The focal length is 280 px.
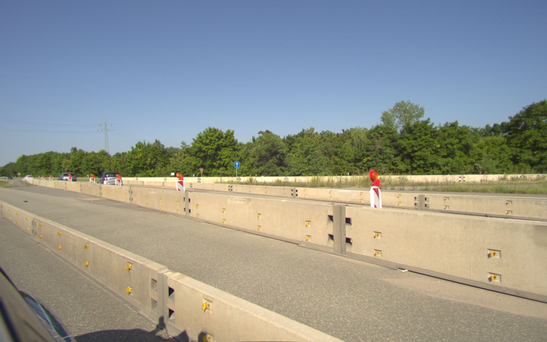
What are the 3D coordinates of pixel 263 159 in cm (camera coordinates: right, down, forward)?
(-88, -170, 4561)

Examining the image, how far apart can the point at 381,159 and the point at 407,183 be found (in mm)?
17959

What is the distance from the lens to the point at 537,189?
46.8 feet

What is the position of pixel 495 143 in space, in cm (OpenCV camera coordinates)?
(3331, -378, 4195)

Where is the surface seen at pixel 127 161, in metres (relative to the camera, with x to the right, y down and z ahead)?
(-31.01, -1.77, 62.11)

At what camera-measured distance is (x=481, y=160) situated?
3931cm

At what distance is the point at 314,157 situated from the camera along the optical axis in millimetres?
44979

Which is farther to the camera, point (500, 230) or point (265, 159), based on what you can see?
point (265, 159)

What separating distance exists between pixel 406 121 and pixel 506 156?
556 inches

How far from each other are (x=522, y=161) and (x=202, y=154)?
47787mm

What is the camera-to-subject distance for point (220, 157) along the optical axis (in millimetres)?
47936

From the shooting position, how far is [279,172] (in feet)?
141

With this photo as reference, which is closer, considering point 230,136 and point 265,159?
point 265,159

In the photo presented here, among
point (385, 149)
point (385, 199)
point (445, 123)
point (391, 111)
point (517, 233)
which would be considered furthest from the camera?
point (391, 111)

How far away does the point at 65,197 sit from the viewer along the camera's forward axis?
1967 centimetres

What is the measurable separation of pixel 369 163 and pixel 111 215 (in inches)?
1378

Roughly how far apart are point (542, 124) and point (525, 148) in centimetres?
391

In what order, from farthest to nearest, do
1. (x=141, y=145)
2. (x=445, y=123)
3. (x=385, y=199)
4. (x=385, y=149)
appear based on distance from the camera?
(x=141, y=145) > (x=445, y=123) > (x=385, y=149) > (x=385, y=199)

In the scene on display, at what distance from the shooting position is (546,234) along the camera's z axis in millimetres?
3109

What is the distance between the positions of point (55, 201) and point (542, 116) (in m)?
57.6

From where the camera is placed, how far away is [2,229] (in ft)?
26.2

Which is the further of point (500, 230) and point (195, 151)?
point (195, 151)

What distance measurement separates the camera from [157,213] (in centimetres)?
1072
